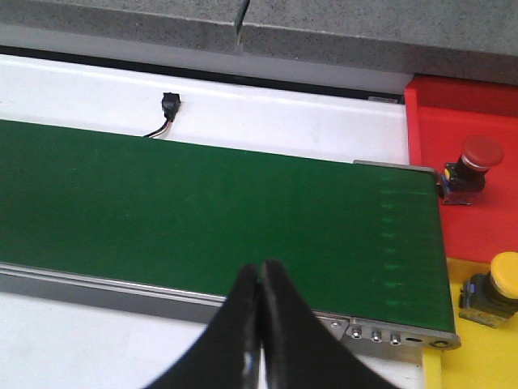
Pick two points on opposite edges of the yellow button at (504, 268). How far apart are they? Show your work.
Physical size ≈ 3.3 cm
Edge pixels: (504, 252), (504, 295)
Size in the image = 295 - 252 = 43 px
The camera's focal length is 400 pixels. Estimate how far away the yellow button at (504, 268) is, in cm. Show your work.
Distance from the camera = focal length × physical size / size in the image = 400 × 3.3 / 43 = 30.7 cm
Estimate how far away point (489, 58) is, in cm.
43.5
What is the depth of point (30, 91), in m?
0.52
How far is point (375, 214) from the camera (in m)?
0.34
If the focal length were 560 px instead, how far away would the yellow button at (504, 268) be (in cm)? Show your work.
Distance from the camera = focal length × physical size / size in the image = 560 × 3.3 / 43 = 43.0 cm
